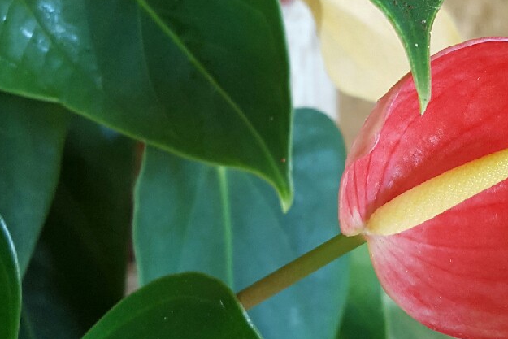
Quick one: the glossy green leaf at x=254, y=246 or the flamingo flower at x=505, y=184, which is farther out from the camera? glossy green leaf
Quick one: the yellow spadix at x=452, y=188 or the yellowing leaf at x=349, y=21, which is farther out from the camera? yellowing leaf
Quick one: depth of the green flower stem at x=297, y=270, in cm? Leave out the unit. 27.0
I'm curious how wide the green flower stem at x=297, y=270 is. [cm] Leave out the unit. 0.5
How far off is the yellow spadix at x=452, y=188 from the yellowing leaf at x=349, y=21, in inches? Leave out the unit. 4.5
